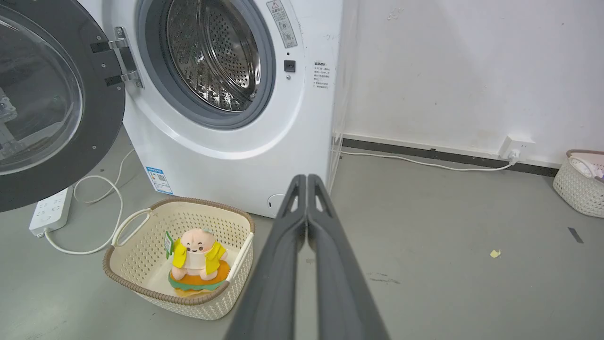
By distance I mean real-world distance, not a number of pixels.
Straight-line distance, pixel x=164, y=193 to pixel x=194, y=63: 45 centimeters.
The z-distance from the camera to pixel x=267, y=56 is 46 centimeters.
Taking depth into account, pixel x=132, y=287 and pixel x=559, y=120 are 139 centimeters apart.
